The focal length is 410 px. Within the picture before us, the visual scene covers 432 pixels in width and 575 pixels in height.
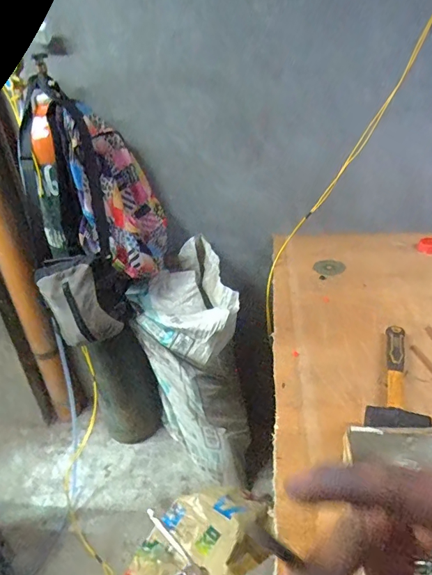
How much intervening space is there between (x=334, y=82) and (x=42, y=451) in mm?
1690

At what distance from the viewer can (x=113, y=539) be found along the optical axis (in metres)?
1.343

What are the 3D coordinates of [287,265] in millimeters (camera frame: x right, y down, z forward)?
(205, -63, 1181)

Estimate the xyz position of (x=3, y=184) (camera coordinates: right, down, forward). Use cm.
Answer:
(-67.1, -32.6, 129.8)

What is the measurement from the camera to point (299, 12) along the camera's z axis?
3.365 ft

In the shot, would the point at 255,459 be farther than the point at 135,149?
Yes

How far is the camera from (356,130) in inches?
47.63

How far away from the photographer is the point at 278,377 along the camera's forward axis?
32.20 inches

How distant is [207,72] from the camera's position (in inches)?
43.20

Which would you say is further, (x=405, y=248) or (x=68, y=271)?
(x=405, y=248)

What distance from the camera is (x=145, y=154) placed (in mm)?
1290

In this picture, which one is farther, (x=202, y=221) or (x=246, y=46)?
(x=202, y=221)

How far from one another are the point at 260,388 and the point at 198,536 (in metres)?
0.521

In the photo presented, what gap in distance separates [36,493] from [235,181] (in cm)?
133.3

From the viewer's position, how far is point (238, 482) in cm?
144.3

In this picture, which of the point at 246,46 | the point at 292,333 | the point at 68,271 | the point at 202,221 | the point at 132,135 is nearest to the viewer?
the point at 292,333

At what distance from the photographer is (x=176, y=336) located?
1214 mm

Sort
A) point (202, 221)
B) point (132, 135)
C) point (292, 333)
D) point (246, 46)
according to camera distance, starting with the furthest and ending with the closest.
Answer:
point (202, 221) > point (132, 135) > point (246, 46) > point (292, 333)

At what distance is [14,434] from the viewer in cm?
170.0

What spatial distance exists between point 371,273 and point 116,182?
772 mm

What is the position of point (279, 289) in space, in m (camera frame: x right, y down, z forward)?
(0.164, 0.006, 1.075)

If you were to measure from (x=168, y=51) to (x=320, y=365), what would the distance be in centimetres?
88.2

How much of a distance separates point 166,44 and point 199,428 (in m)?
1.154
